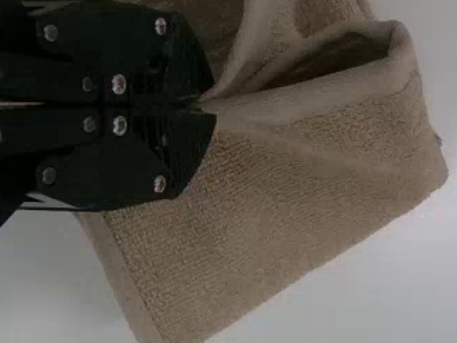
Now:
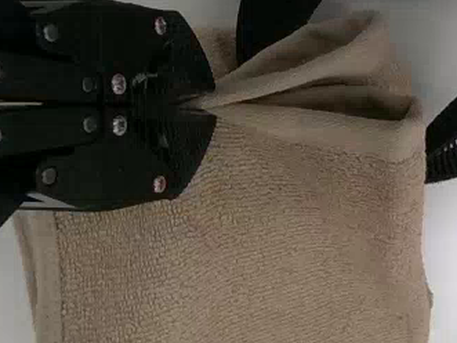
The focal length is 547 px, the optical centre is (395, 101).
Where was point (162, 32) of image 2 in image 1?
on the gripper
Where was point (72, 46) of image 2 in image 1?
on the gripper
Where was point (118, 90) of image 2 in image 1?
on the gripper
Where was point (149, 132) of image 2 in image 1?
on the gripper
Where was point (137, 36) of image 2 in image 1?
on the gripper
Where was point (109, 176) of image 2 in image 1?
on the gripper
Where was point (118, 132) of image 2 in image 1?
on the gripper
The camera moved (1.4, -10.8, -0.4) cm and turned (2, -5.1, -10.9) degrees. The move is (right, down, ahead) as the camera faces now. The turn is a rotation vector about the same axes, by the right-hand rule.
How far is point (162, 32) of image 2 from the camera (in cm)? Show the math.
In image 1: it moves with the camera, so can't triangulate
Estimated depth ≈ 14.7 cm
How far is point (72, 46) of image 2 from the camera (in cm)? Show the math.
In image 1: it moves with the camera, so can't triangulate
Estimated depth ≈ 12.2 cm
